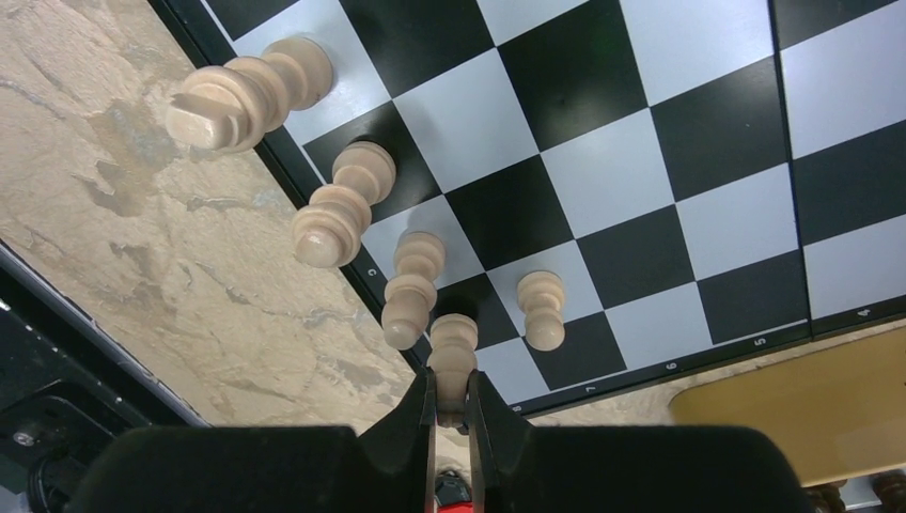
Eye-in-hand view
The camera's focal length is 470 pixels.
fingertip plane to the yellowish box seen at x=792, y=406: 0.8 centimetres
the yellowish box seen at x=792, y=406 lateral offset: Right by 13.0 centimetres
